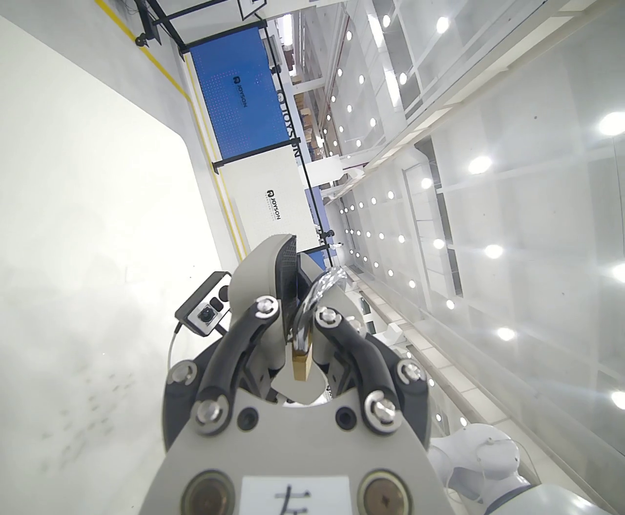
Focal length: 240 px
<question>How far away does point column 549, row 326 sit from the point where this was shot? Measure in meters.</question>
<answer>Around 4.199 meters.</answer>
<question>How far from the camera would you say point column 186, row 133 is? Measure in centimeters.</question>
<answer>It's 238.9 centimeters away.</answer>
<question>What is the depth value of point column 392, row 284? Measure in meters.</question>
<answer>Looks like 8.502 meters.</answer>
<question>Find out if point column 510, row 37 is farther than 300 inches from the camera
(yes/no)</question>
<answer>No</answer>
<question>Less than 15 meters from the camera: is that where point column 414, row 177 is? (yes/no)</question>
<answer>Yes</answer>
